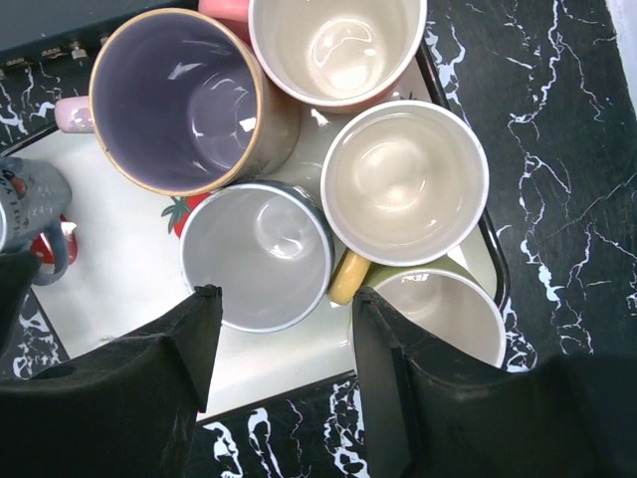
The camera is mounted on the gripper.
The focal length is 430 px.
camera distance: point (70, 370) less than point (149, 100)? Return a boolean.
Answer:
True
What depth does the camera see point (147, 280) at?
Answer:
34.8 cm.
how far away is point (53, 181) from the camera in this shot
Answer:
31.4 cm.
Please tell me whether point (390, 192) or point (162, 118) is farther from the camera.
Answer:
Point (390, 192).
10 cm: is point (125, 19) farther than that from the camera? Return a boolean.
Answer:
True
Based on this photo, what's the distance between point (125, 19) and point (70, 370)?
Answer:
27.1 cm.
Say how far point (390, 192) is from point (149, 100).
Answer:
17.0 cm.
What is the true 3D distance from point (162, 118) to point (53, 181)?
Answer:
11.8 cm.
